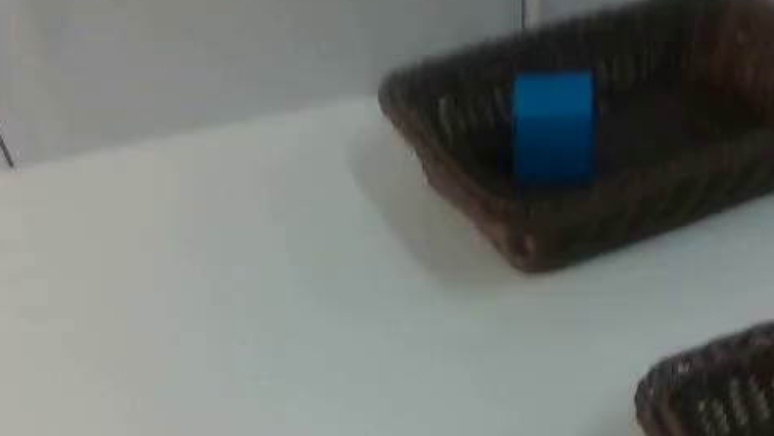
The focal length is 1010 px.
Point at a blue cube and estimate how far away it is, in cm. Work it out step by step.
Position in the image: (552, 101)
Edge pixels: (551, 74), (554, 183)
Size in pixels = √((554 - 551)² + (183 - 74)²) = 109 px
Physical size ≈ 7.0 cm
Depth = focal length × physical size / size in pixels = 1010 × 7.0 / 109 = 64.9 cm
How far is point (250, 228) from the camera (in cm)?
67.7
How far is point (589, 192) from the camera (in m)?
0.566
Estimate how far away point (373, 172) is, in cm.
71.7
